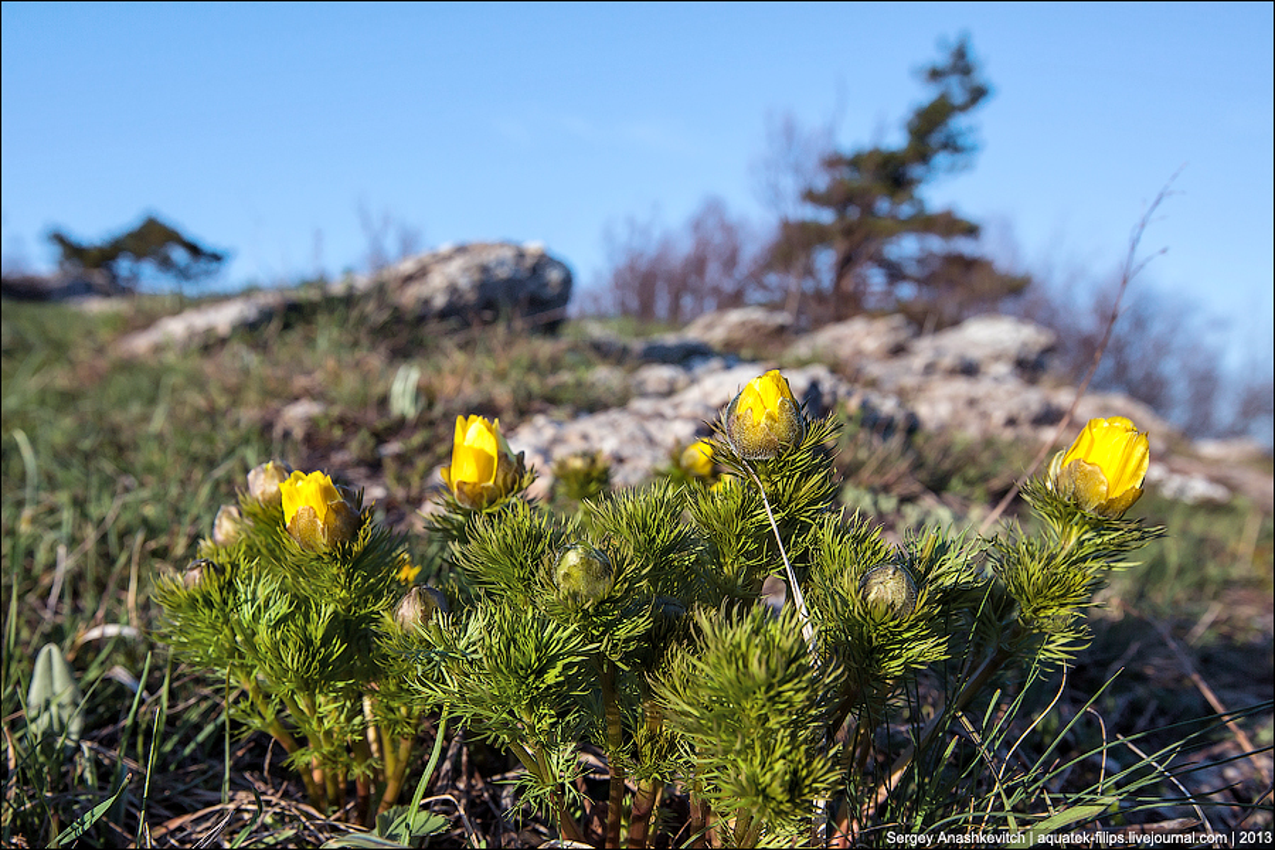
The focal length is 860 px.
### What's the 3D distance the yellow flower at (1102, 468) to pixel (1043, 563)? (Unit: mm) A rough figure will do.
41 mm

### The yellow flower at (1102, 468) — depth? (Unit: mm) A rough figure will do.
313 mm

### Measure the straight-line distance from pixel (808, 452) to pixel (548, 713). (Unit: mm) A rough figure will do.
130 mm

